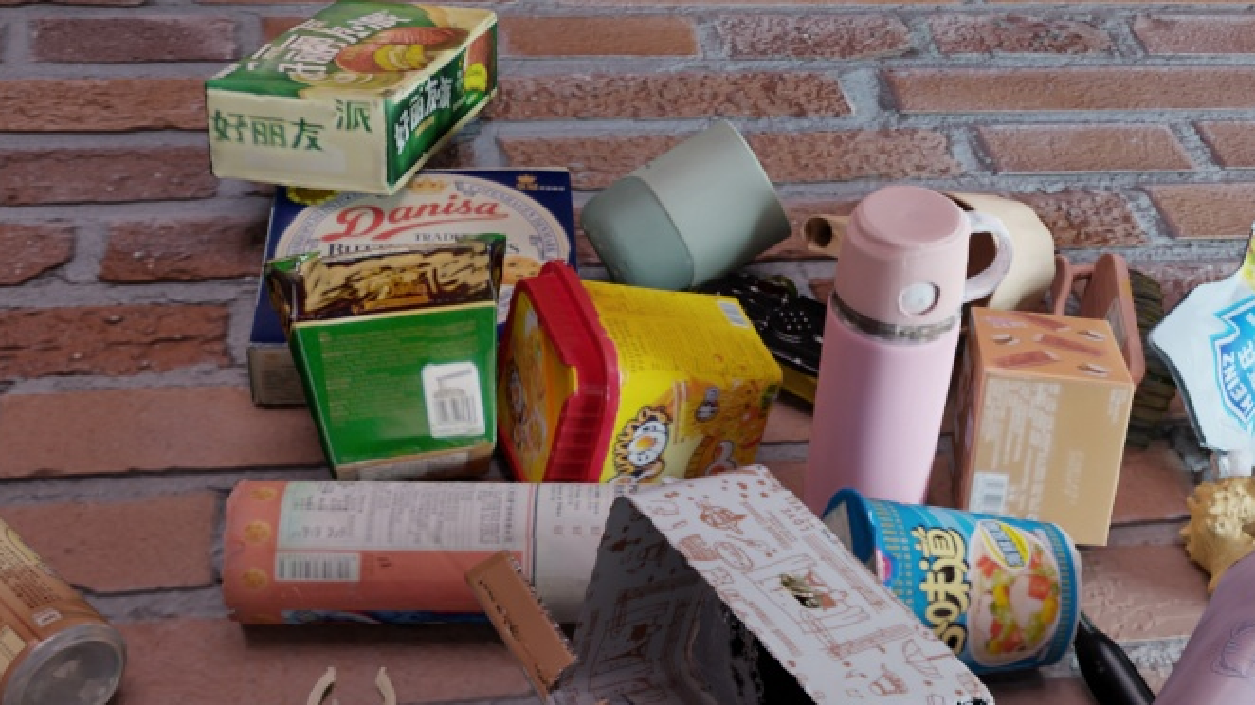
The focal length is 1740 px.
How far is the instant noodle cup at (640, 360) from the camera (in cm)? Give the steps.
Opposite edges: (498, 376), (782, 376)
Real size ~ 15.0 cm
Size in pixels = 782 - 498 = 284 px
Distance = focal length * real size / size in pixels = 1740 * 15.0 / 284 = 91.9 cm
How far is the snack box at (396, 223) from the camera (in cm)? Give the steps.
Opposite edges: (254, 300), (577, 260)
Real size ~ 19.1 cm
Size in pixels = sqrt((577 - 254)**2 + (300 - 260)**2) = 325 px
Distance = focal length * real size / size in pixels = 1740 * 19.1 / 325 = 102.3 cm
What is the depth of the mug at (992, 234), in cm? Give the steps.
Opposite edges: (806, 221), (1053, 282)
Real size ~ 14.9 cm
Size in pixels = sqrt((1053 - 806)**2 + (282 - 221)**2) = 254 px
Distance = focal length * real size / size in pixels = 1740 * 14.9 / 254 = 102.1 cm
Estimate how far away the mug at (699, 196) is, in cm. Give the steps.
Opposite edges: (605, 268), (767, 174)
Real size ~ 11.3 cm
Size in pixels = sqrt((767 - 605)**2 + (268 - 174)**2) = 187 px
Distance = focal length * real size / size in pixels = 1740 * 11.3 / 187 = 105.1 cm
